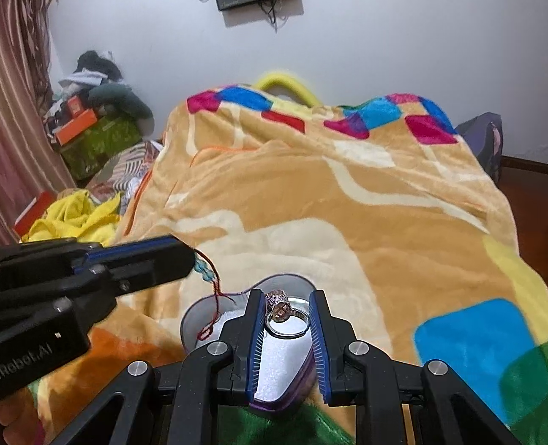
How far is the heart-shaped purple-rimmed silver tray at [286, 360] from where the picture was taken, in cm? 14.2 centimetres.
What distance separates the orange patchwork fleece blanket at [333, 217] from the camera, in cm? 25.0 centimetres.
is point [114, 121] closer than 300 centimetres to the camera Yes.
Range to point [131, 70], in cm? 131.7 centimetres.
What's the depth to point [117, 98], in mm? 1281 millimetres.
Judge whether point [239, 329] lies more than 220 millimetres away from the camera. No.
